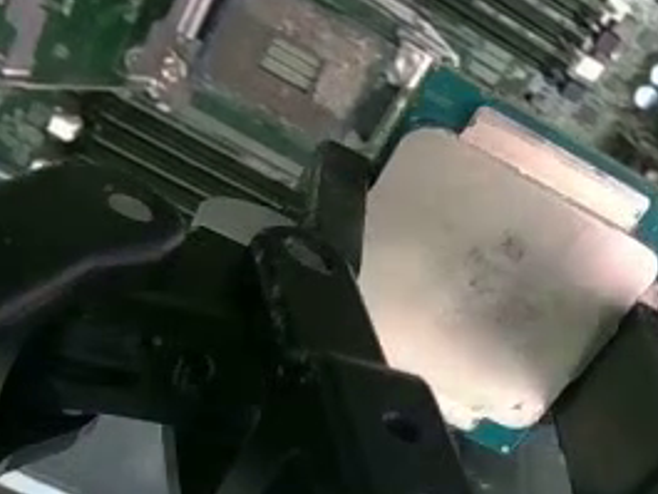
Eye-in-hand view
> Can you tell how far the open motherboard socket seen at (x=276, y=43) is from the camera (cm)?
Around 35.4 cm.
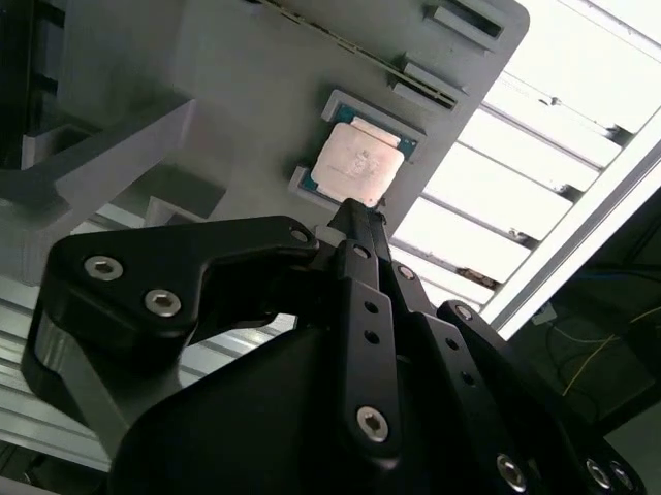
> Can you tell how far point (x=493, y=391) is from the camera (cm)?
Around 9.9 cm.
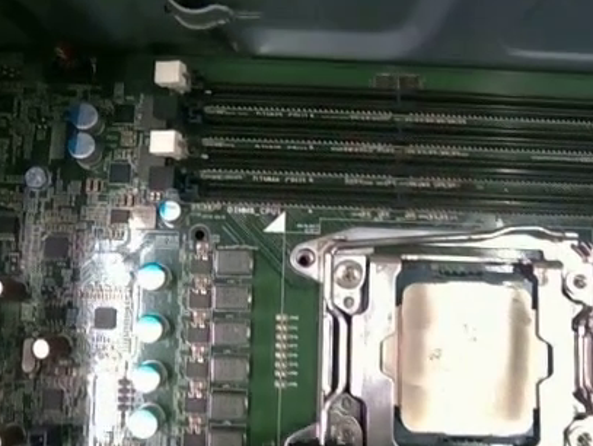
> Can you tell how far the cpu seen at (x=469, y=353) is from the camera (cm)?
Around 16.8 cm.
